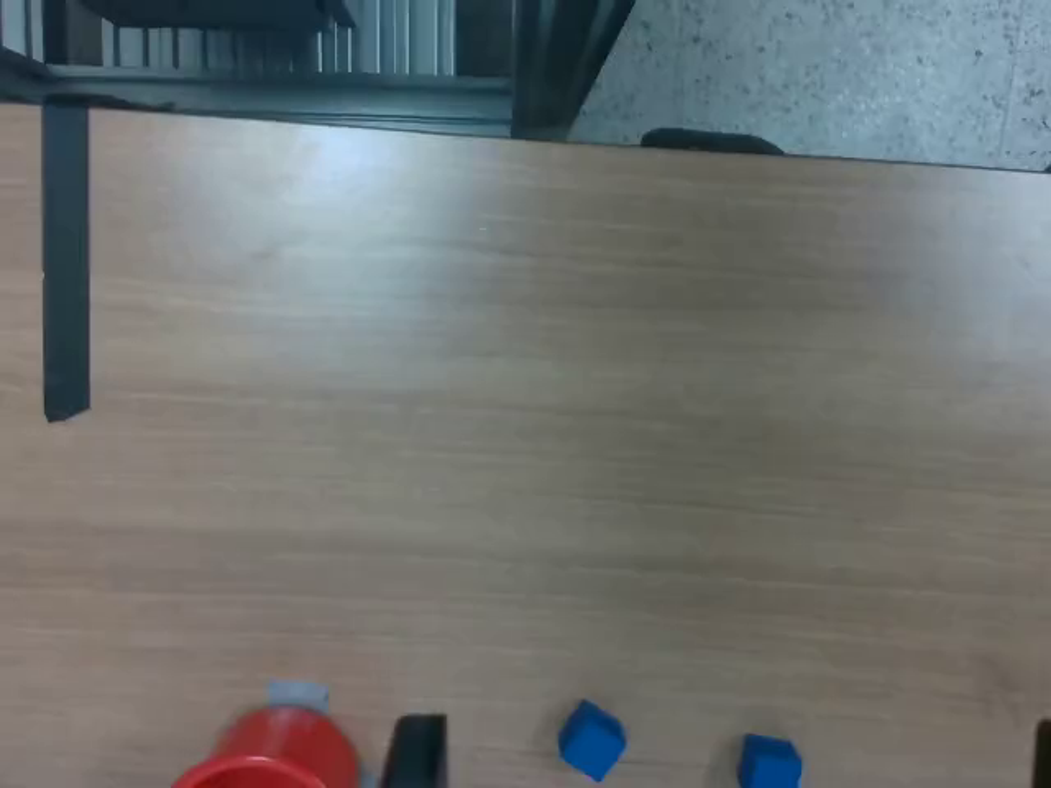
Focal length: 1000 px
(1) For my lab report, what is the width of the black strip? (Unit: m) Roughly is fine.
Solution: 0.02
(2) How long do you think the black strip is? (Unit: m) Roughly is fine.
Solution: 0.16
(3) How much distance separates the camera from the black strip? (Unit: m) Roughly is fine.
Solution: 0.51
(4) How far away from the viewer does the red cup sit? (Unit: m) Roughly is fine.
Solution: 0.47
